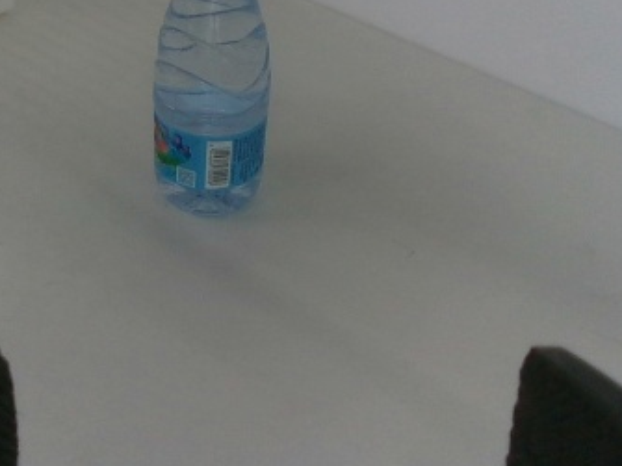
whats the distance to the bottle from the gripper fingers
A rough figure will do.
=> ~32 cm
